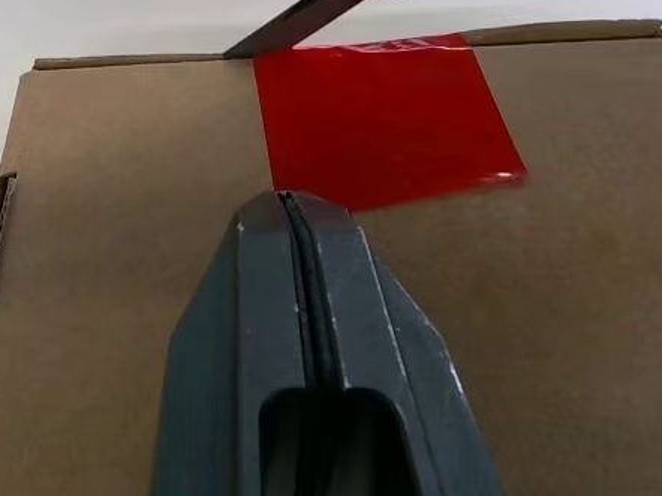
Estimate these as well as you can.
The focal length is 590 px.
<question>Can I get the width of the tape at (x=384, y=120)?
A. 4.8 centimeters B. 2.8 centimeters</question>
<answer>A</answer>
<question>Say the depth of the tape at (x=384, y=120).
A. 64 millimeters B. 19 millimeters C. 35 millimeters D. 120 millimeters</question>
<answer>D</answer>
